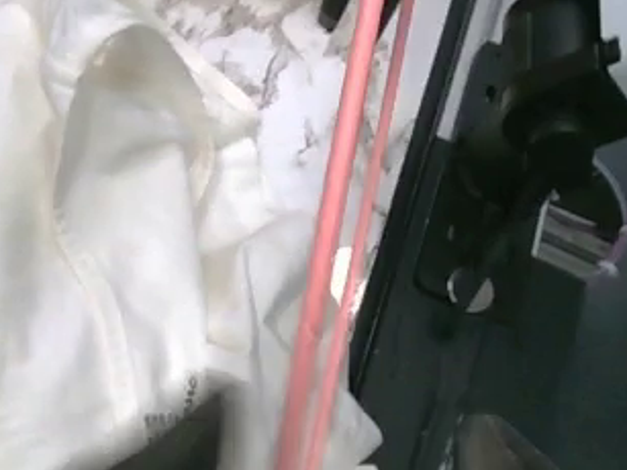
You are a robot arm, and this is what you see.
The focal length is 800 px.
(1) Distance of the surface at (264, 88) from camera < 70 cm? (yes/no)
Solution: yes
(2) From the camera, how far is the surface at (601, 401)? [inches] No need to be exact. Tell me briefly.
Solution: The z-distance from the camera to the surface at (601, 401) is 19 in.
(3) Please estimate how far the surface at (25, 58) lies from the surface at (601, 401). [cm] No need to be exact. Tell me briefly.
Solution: The Euclidean distance from the surface at (25, 58) to the surface at (601, 401) measures 37 cm.
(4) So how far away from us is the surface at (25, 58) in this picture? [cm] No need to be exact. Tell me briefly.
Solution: In this image, the depth of the surface at (25, 58) is roughly 36 cm.
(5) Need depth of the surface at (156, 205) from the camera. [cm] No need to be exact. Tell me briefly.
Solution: The estimated depth of the surface at (156, 205) from the camera is 38 cm.
